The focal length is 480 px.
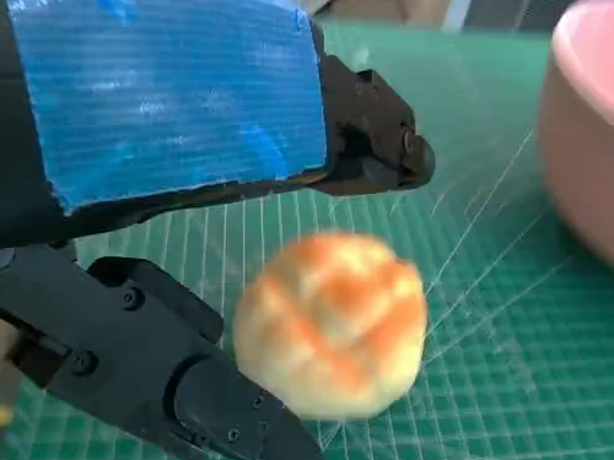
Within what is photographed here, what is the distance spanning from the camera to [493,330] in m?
0.22

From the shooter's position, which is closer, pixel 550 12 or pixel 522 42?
pixel 522 42

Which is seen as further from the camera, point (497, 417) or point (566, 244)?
point (566, 244)

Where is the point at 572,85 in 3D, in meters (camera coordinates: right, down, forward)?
(0.121, -0.066, 0.215)

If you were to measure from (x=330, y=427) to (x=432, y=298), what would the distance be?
0.08 meters

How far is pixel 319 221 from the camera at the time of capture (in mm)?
259

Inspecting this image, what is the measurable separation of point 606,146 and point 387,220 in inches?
4.32

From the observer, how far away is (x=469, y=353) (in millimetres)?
213

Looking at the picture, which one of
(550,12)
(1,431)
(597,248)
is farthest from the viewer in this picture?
(550,12)

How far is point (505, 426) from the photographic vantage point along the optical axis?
19.2 cm

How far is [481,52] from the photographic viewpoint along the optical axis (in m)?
0.42

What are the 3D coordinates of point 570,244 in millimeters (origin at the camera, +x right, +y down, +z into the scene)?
(150, 8, 268)

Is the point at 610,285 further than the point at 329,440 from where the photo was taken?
Yes

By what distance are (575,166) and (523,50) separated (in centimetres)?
25.2

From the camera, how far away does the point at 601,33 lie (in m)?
0.27

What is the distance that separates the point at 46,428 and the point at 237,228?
12.0 centimetres

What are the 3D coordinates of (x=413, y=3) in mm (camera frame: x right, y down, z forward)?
(368, -785, 1671)

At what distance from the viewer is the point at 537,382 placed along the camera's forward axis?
0.678ft

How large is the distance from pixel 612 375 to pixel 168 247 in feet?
0.71

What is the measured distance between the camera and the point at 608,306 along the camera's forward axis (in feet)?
0.79

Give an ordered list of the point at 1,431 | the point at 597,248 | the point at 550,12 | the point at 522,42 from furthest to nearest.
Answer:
1. the point at 550,12
2. the point at 522,42
3. the point at 597,248
4. the point at 1,431

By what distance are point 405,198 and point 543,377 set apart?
0.12 meters

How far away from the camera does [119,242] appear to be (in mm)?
236
